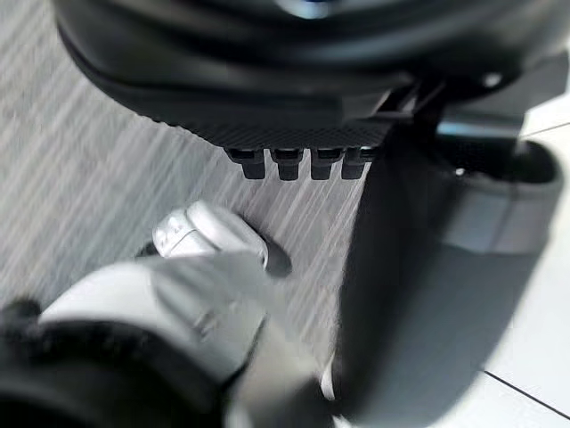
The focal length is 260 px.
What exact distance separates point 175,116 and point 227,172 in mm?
547

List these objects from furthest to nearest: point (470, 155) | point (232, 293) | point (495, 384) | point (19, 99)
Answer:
point (19, 99)
point (495, 384)
point (232, 293)
point (470, 155)

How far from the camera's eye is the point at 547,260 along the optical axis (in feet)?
1.221

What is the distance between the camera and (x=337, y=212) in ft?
2.174

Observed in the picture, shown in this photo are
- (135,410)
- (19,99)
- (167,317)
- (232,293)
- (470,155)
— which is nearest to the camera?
(470,155)

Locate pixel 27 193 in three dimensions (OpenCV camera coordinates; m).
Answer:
(-0.503, -0.062, 0.487)

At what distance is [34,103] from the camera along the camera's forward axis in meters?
0.482

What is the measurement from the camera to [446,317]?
0.054 m

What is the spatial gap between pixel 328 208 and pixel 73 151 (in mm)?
535

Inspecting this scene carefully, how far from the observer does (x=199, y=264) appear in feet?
0.561

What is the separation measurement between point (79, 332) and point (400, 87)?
115mm

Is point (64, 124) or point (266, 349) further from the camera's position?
point (64, 124)

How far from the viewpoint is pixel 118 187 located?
53.0cm

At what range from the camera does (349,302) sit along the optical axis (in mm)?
70

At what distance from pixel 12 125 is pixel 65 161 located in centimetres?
10.5

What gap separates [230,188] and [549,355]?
579mm

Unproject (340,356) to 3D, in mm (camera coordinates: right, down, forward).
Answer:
(12, 37, 76)

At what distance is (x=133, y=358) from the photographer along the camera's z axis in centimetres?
8.5

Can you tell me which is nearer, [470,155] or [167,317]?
[470,155]

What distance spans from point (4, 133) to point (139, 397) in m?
0.666

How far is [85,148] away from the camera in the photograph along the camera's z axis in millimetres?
512

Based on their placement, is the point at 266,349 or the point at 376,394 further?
the point at 266,349

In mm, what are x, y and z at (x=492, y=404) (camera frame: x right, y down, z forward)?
(248, 226, 337)
